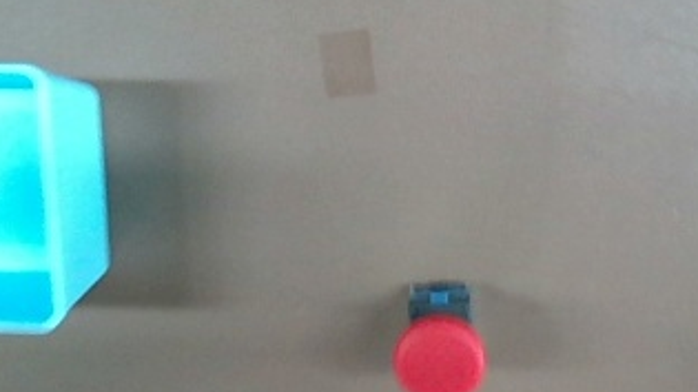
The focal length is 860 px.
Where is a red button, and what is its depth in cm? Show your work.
Pixel: (437, 351)
Endpoints: (395, 360), (486, 360)
Span in pixels = 486 - 395 = 91 px
Physical span ≈ 3.8 cm
Depth = focal length × physical span / span in pixels = 860 × 3.8 / 91 = 35.9 cm
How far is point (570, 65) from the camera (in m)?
0.405
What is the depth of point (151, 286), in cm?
42.5
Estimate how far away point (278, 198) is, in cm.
41.6
